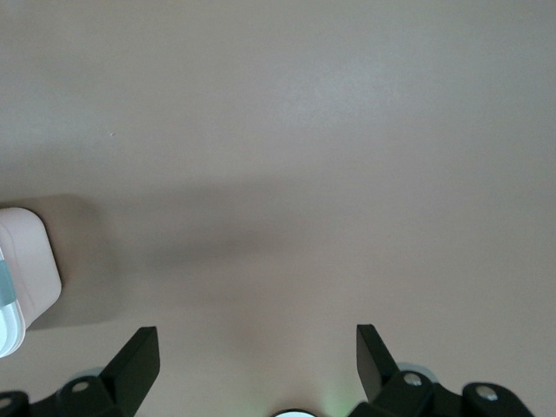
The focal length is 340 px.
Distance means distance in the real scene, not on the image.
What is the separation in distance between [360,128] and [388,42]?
13.7 cm

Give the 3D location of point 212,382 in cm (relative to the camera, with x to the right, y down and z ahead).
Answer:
(-13.9, 35.4, 68.4)

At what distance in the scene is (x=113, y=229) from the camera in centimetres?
61.1

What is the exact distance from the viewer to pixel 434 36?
52.0cm

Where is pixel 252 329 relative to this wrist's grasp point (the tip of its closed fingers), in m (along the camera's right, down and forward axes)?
(-0.043, 0.173, 0.488)

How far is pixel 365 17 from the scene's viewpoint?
1.697ft

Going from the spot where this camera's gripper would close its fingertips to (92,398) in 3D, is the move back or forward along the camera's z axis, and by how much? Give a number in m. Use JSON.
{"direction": "back", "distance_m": 0.064}

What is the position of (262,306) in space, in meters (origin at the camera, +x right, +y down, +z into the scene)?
(-0.033, 0.183, 0.639)

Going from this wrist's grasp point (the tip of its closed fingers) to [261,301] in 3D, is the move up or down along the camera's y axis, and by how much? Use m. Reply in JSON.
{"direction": "down", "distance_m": 0.115}

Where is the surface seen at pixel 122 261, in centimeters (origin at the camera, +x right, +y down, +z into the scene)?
(-29.6, 9.6, 62.6)

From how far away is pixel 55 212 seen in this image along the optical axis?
1.990 ft

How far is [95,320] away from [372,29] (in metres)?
0.724

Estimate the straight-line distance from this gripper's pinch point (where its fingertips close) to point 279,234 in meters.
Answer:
0.441

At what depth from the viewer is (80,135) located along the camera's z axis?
573 millimetres

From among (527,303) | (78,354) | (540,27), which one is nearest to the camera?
(540,27)

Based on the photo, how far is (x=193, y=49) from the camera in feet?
1.757

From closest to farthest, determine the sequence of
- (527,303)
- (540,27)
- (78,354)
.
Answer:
(540,27), (527,303), (78,354)

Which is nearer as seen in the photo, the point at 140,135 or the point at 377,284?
the point at 140,135

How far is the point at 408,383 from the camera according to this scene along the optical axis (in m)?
0.102

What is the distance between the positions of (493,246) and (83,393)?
664 millimetres

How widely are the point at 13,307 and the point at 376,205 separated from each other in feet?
1.904

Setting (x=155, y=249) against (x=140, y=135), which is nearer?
(x=140, y=135)

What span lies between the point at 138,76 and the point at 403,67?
0.429m

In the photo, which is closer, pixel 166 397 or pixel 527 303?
pixel 527 303

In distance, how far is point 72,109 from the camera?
56.3cm

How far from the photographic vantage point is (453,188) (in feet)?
1.885

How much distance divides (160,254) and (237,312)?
7.14 inches
